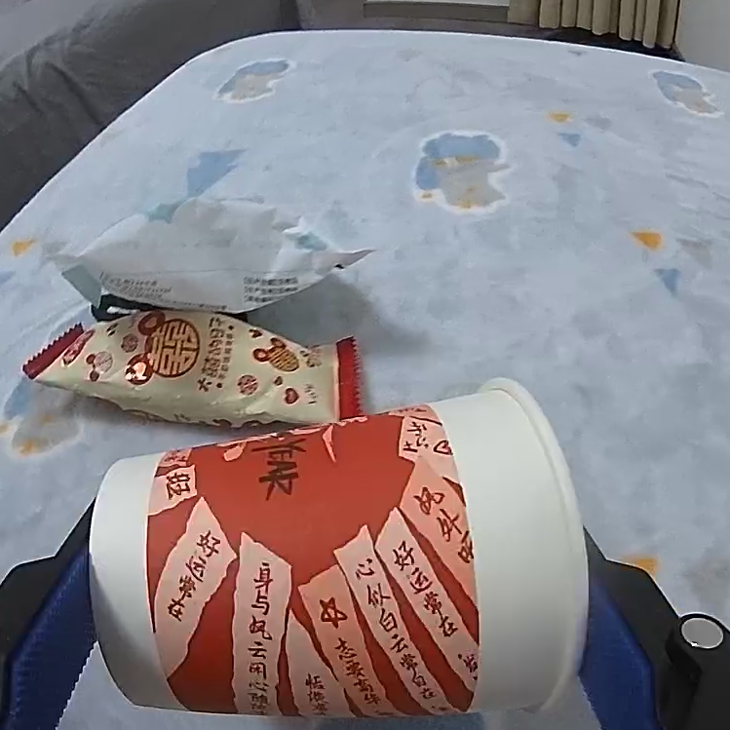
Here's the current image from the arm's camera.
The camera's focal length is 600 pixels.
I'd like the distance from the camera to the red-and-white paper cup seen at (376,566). 0.089 meters, roughly.
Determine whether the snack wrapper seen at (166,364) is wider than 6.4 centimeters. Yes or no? No
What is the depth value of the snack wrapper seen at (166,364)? Somewhere near 0.207 meters.
